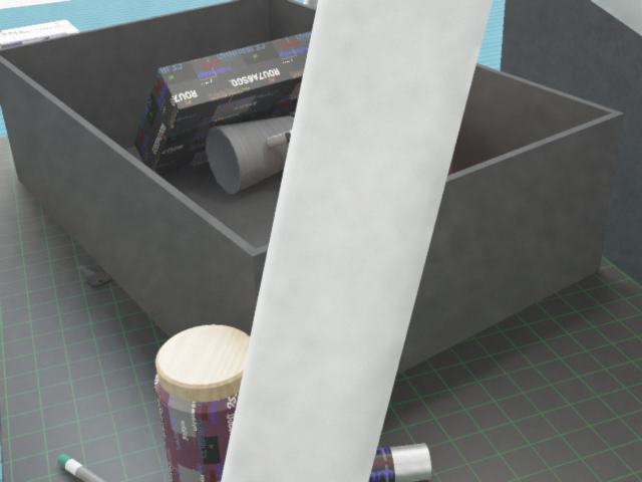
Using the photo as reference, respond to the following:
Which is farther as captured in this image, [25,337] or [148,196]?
[25,337]

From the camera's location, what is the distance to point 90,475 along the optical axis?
63.2 centimetres

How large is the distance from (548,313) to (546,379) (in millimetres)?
97

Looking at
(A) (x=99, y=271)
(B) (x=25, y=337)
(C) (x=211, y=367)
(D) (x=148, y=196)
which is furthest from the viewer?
(A) (x=99, y=271)

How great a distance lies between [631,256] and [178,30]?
28.31 inches

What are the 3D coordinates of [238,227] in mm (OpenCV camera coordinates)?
(-94, -15, 962)

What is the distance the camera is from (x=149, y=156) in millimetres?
1053

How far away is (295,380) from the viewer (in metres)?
0.331

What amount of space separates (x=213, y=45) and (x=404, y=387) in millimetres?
643

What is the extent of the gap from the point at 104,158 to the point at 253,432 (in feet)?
1.603

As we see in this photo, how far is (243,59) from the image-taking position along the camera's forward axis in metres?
0.993

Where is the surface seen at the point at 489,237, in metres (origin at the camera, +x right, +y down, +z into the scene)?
(0.145, -0.003, 0.734)

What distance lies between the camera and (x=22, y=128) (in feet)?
3.252

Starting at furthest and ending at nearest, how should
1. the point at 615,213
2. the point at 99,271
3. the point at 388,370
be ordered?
the point at 615,213 → the point at 99,271 → the point at 388,370

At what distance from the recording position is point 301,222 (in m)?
0.320

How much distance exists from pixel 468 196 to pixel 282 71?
389mm

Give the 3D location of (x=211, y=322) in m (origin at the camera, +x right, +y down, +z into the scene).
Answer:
(-0.089, 0.066, 0.690)

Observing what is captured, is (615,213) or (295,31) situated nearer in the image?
(295,31)

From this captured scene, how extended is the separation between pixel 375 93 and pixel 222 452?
349 millimetres

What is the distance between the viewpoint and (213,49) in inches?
46.48

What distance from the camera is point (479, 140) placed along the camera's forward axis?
93.8 cm

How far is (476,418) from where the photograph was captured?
68.4 cm

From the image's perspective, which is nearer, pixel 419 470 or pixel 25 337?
pixel 419 470
